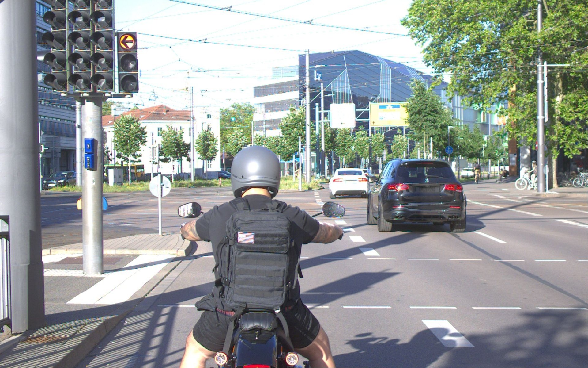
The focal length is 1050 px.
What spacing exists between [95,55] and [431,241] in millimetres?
9415

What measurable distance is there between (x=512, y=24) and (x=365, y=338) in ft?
181

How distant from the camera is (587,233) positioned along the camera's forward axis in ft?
77.1

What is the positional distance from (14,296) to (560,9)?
58.5 metres

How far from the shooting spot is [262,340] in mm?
4927

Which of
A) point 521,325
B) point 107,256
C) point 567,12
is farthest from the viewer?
point 567,12

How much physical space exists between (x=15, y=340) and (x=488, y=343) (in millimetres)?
4031

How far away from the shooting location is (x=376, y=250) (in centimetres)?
1874

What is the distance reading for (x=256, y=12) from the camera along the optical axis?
31.8 metres

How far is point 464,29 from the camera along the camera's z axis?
218 feet

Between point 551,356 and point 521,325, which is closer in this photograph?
point 551,356

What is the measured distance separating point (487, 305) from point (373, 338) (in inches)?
107

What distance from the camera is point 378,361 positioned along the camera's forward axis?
328 inches

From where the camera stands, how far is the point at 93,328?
9019 mm

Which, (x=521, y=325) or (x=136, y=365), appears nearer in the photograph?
(x=136, y=365)

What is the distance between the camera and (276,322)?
5071 millimetres

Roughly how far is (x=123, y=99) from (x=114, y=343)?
18.3 ft

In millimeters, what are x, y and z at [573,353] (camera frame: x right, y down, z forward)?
(2328, 1423, 8687)

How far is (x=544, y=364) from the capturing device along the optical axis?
8.30 m

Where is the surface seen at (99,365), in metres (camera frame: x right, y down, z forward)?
(-1.48, 1.41, 8.04)

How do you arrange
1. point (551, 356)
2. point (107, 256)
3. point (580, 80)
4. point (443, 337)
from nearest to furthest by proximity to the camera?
point (551, 356) → point (443, 337) → point (107, 256) → point (580, 80)

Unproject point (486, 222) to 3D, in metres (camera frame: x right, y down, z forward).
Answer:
(5.07, 1.09, 27.32)

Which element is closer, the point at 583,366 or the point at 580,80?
the point at 583,366
